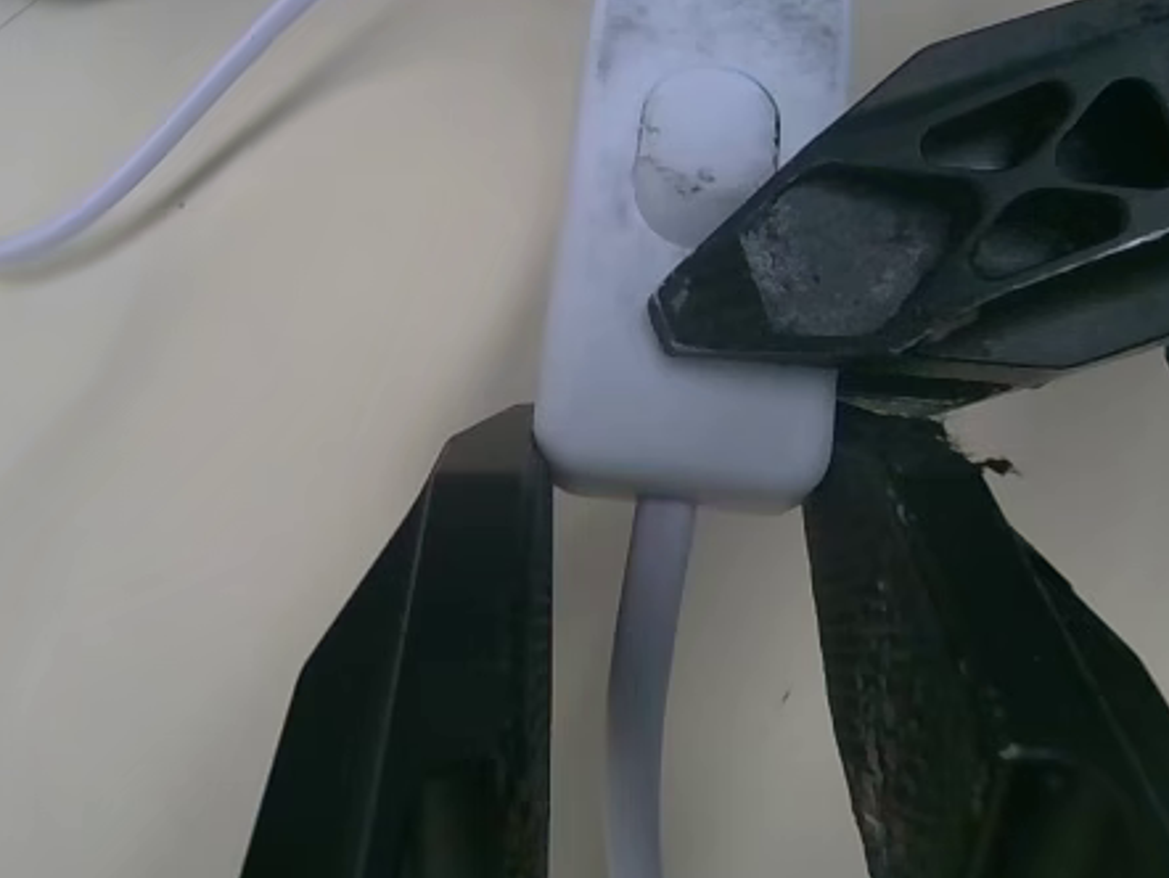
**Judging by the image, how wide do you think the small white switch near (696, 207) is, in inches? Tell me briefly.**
Side to side, the width of the small white switch near (696, 207) is about 0.6 in.

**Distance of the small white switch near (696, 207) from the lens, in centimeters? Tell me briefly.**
The estimated depth of the small white switch near (696, 207) from the camera is 8.6 cm.

